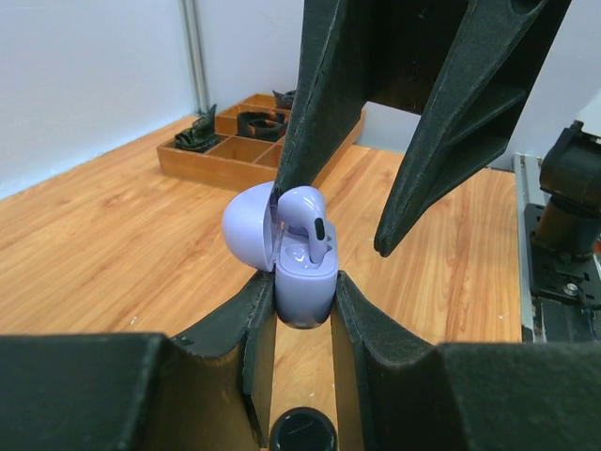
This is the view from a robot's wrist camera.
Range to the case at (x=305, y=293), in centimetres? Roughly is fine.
It's about 11 centimetres away.
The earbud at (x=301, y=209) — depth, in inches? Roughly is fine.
5 inches.
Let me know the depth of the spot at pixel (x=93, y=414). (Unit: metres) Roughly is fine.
Roughly 0.03 metres from the viewpoint.
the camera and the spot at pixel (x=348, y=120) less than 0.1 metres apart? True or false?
false
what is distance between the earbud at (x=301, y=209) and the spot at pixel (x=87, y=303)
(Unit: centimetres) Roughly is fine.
Just about 35 centimetres.
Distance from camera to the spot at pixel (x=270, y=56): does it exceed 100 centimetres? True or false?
false
